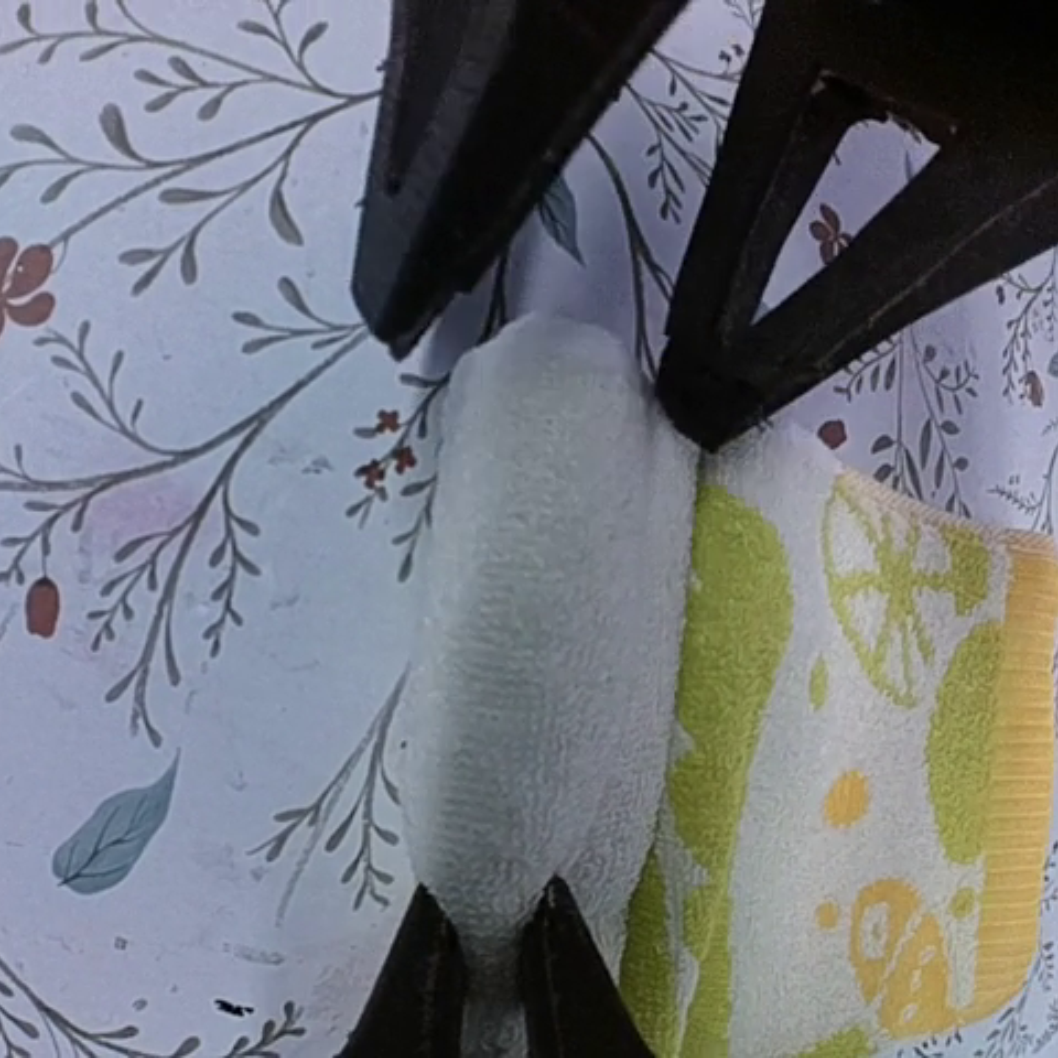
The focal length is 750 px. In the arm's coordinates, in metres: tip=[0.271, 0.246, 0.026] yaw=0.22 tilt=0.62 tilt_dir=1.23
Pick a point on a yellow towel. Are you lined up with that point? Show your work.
Yellow towel: pixel (836, 710)
Spot straight below the gripper: (493, 908)
Error right in the image ≈ 0.068 m
Error up in the image ≈ 0.020 m
Image right, in the arm's axes = (cos(yaw), sin(yaw)) = (cos(0.22), sin(0.22)) = (0.976, 0.218)
Image up, in the arm's axes = (-sin(yaw), cos(yaw)) = (-0.218, 0.976)
Move = error right · image right + error up · image up = 0.068 · (0.976, 0.218) + 0.020 · (-0.218, 0.976) = (0.062, 0.034) m
Target = tip + move = (0.271, 0.246) + (0.062, 0.034) = (0.333, 0.280) m
Distance to move = √(0.062² + 0.034²) = 0.071 m
Lined up (within 0.02 m)? 0.071 ≥ 0.02, so no
